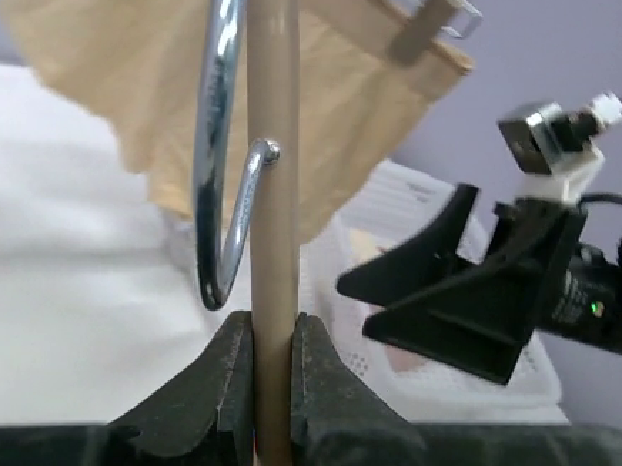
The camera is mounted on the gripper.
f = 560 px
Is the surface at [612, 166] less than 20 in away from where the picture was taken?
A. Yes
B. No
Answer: B. No
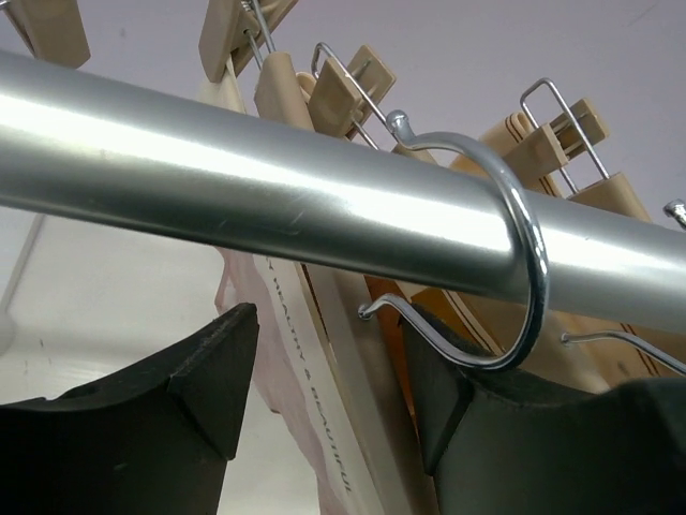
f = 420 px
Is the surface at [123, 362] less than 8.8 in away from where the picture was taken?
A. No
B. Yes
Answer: A. No
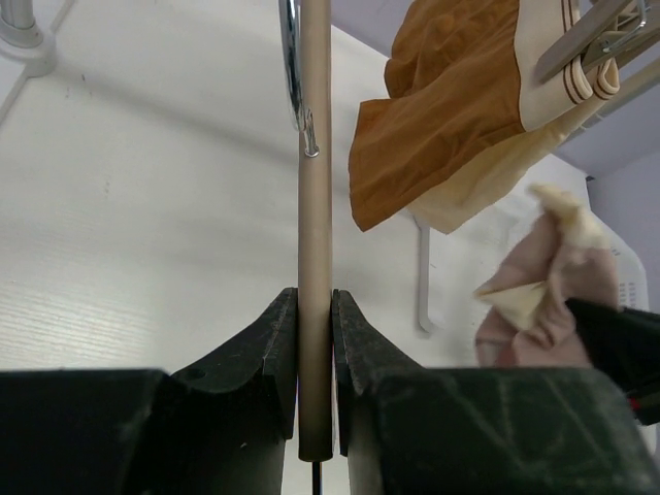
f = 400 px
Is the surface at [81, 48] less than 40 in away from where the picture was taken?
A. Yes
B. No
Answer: A. Yes
